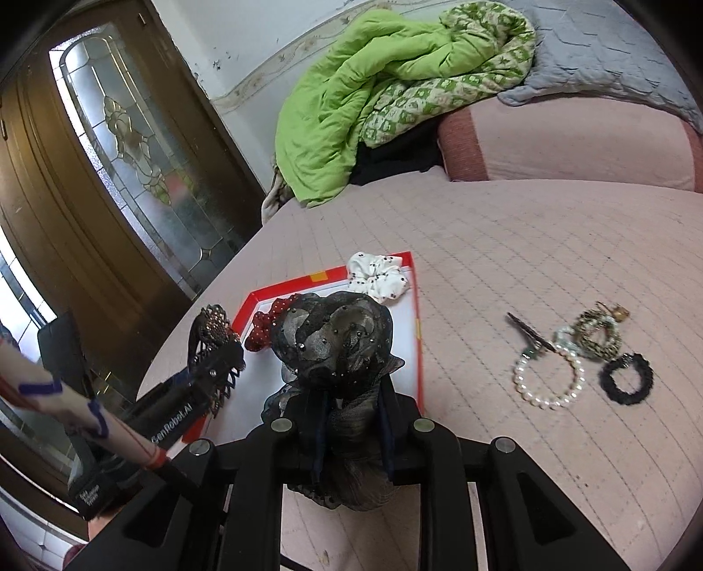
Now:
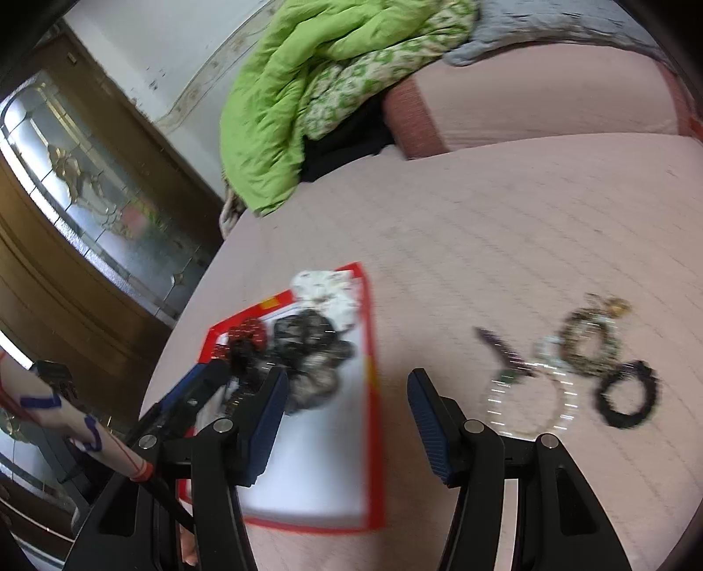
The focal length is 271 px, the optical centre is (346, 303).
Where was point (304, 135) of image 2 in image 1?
[360, 141]
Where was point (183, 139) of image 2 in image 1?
[236, 123]
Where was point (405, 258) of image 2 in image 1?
[447, 257]
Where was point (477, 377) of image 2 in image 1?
[505, 352]
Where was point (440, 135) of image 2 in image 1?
[484, 164]
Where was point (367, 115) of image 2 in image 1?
[422, 135]
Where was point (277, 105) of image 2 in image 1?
[341, 109]
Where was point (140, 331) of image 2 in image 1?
[159, 296]
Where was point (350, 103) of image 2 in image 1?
[409, 121]
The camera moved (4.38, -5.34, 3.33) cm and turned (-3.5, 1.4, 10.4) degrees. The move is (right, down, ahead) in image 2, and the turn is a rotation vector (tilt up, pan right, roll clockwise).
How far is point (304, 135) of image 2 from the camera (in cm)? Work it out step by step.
In image 1: (360, 141)
Lens distortion: too large to triangulate
Depth ≈ 57.1 cm
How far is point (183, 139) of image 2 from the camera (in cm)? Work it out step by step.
In image 1: (236, 123)
Lens distortion: too large to triangulate
Depth ≈ 85.2 cm
